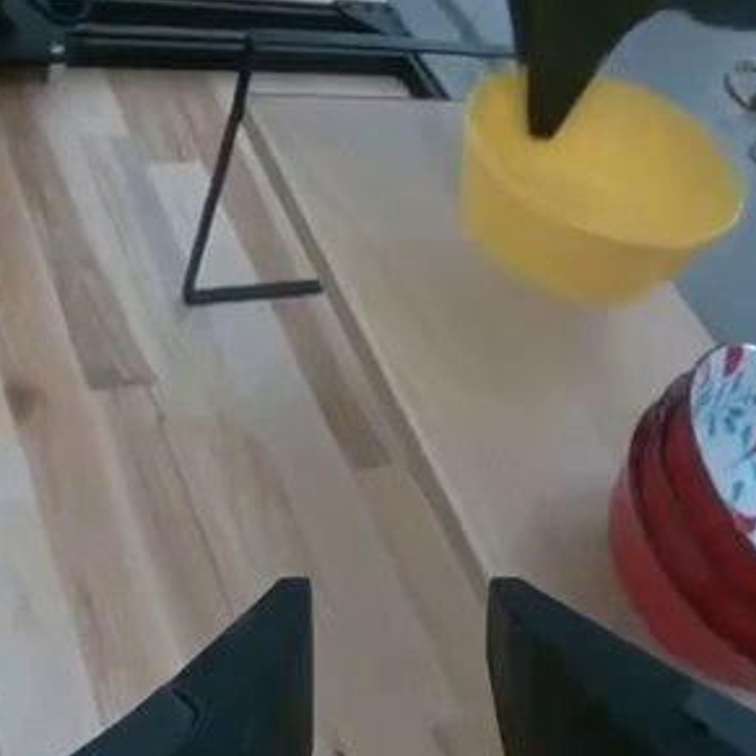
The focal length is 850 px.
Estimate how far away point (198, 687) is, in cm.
7.5
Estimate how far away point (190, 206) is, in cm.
58.0
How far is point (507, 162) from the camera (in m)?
0.38
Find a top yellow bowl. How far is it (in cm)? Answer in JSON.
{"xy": [596, 206], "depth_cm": 38.8}
